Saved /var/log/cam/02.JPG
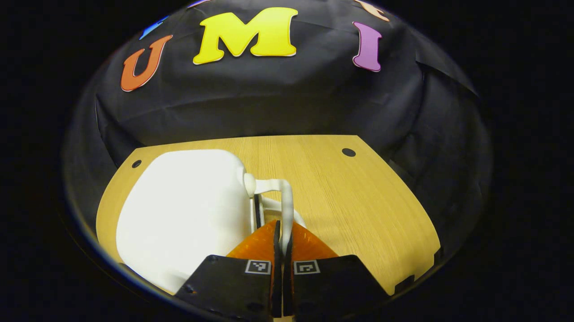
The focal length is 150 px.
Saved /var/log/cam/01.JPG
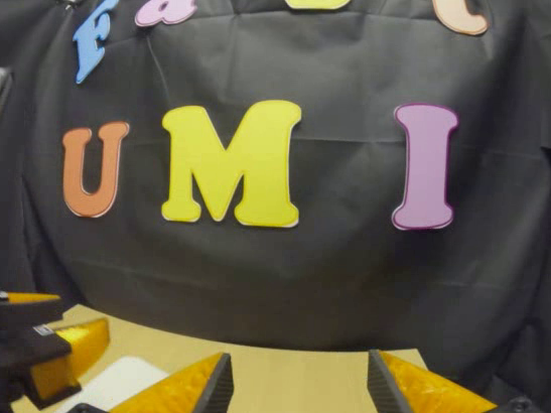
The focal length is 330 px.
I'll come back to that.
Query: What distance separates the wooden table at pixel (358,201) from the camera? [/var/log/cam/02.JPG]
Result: 29.5 centimetres
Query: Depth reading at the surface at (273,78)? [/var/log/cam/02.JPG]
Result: 36.4 centimetres
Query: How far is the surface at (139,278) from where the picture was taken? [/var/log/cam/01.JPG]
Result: 91.8 centimetres
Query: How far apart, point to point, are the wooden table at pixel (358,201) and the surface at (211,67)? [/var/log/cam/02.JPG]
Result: 59.7 centimetres
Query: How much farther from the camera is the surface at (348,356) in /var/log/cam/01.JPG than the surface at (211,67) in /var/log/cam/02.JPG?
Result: 50.2 centimetres
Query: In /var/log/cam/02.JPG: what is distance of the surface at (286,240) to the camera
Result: 10.0 centimetres
